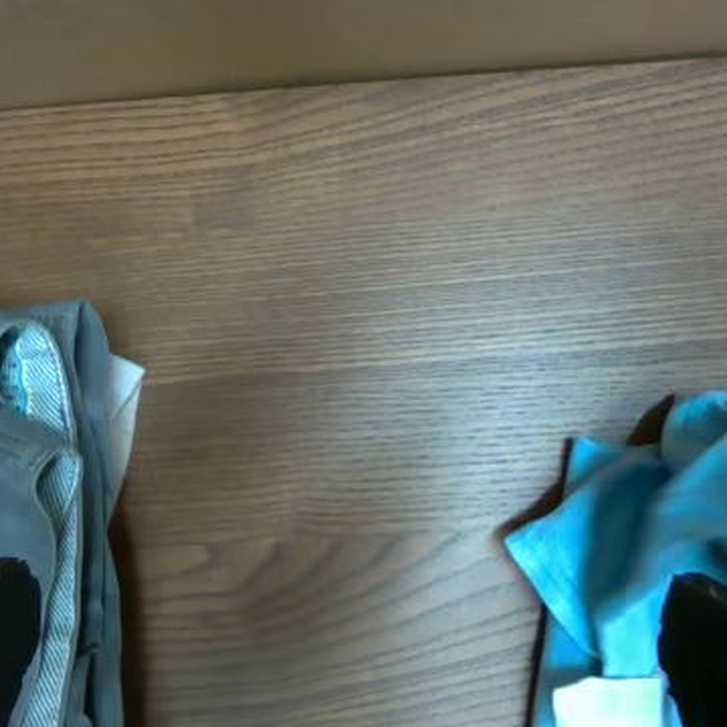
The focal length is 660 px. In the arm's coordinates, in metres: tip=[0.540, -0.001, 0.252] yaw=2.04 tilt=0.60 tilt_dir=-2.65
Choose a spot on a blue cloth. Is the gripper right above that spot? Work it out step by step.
Blue cloth: pixel (627, 513)
Spot straight below the gripper: (356, 499)
Gap right in the image ≈ 0.132 m
Gap up in the image ≈ -0.004 m
Image right, in the arm's axes = (cos(yaw), sin(yaw)) = (cos(2.04), sin(2.04)) = (-0.452, 0.892)
Image up, in the arm's axes = (-sin(yaw), cos(yaw)) = (-0.892, -0.452)
Move = gap right · image right + gap up · image up = 0.132 · (-0.452, 0.892) + (-0.004) · (-0.892, -0.452) = (-0.056, 0.120) m
New position = tip + move = (0.540, -0.001) + (-0.056, 0.120) = (0.484, 0.119) m
Distance to move = √((-0.056)² + 0.120²) = 0.132 m
Lined up (within 0.02 m)? 0.132 ≥ 0.02, so no
